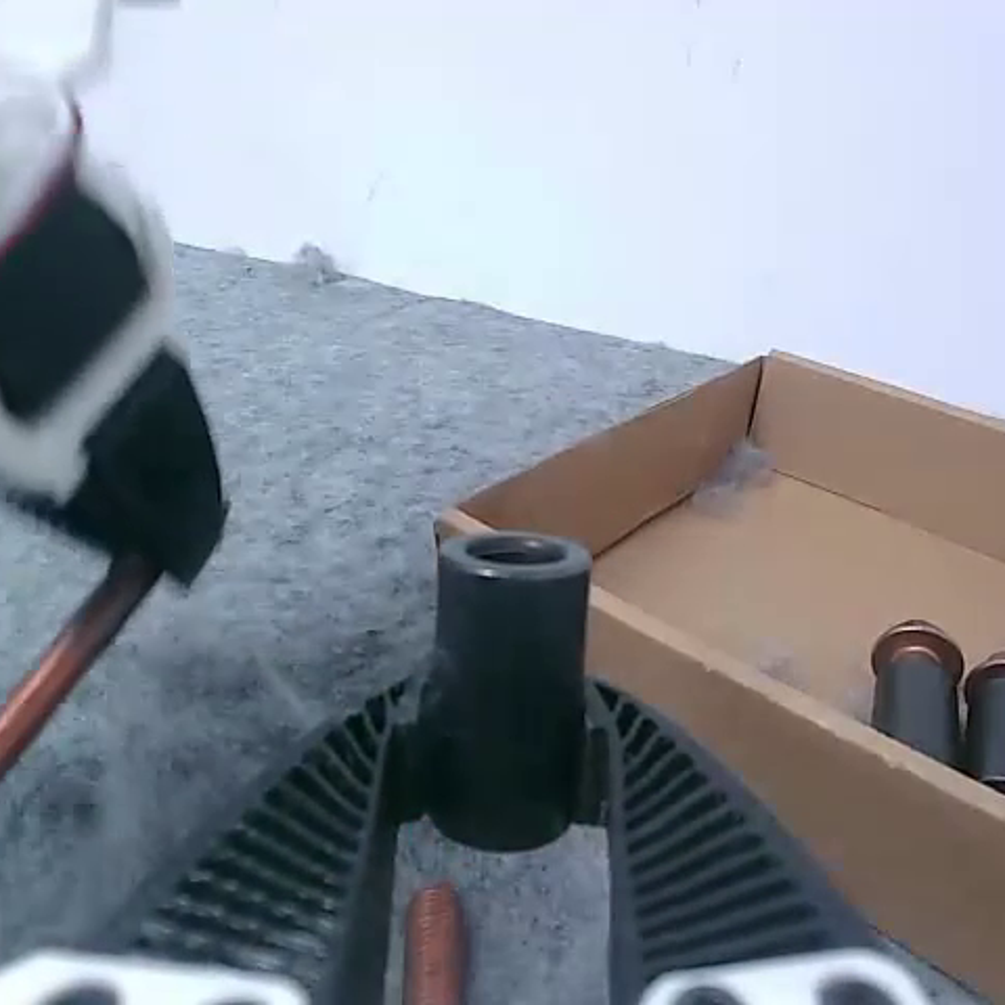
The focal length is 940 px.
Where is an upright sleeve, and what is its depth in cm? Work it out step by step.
Pixel: (507, 660)
Edge pixels: (423, 689), (582, 693)
Span in the image = √((582 - 423)² + (693 - 689)²) = 159 px
Real span ≈ 1.9 cm
Distance = focal length · real span / span in the image = 940 · 1.9 / 159 = 11.2 cm
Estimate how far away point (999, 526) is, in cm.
29.1
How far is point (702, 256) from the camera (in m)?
0.448
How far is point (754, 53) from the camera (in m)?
0.401
